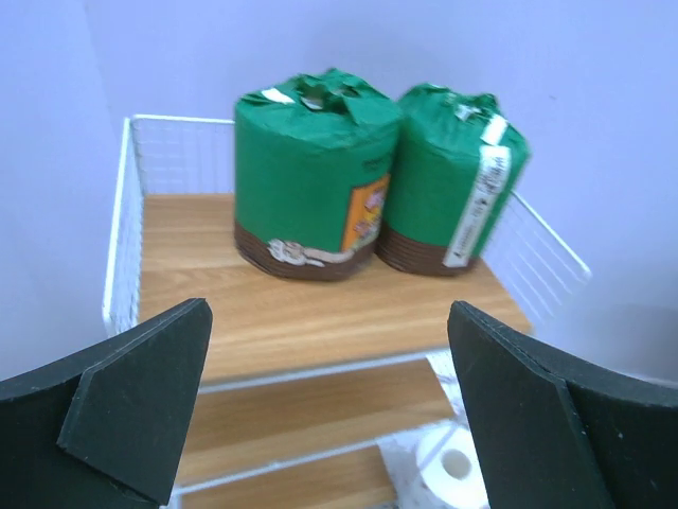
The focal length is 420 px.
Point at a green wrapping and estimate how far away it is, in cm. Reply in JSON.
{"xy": [316, 137], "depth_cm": 24.7}
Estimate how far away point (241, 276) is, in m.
0.311
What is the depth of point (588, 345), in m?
0.823
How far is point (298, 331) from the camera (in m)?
0.285
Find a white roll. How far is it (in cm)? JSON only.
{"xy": [448, 483], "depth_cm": 52.9}
